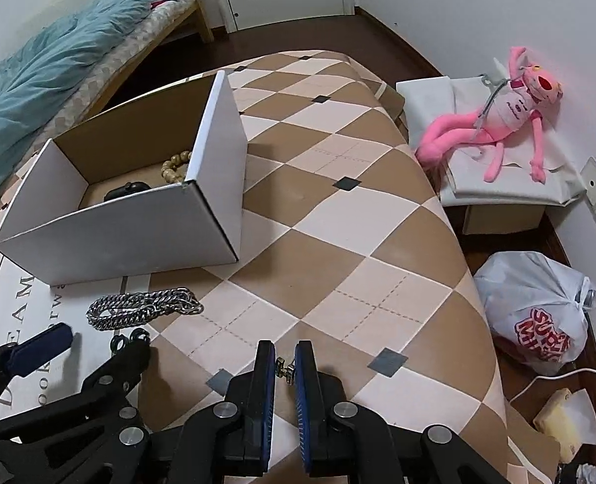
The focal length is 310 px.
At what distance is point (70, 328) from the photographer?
6.29 inches

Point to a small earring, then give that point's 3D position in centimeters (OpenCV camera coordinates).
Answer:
[285,368], at (-0.6, 6.3, 14.3)

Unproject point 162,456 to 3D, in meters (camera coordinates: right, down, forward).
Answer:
(-0.033, 0.051, 0.055)

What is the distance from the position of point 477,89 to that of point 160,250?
856mm

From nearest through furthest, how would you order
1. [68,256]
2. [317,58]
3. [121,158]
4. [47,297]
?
[68,256] → [47,297] → [121,158] → [317,58]

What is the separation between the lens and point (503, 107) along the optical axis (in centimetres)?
51.8

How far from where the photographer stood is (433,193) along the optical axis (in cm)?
19.7

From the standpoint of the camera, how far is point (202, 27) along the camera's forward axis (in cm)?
168.0

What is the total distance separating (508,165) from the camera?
0.538 m

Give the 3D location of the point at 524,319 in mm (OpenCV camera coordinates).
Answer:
(394, 121, 407)

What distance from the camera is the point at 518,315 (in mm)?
424

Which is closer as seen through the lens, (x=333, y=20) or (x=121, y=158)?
(x=121, y=158)

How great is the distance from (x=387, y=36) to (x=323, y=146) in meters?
1.731

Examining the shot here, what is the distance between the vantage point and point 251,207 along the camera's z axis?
20.6cm

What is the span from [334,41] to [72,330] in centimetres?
181.7

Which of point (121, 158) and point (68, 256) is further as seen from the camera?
point (121, 158)

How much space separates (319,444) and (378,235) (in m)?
0.133

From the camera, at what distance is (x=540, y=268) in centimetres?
44.5
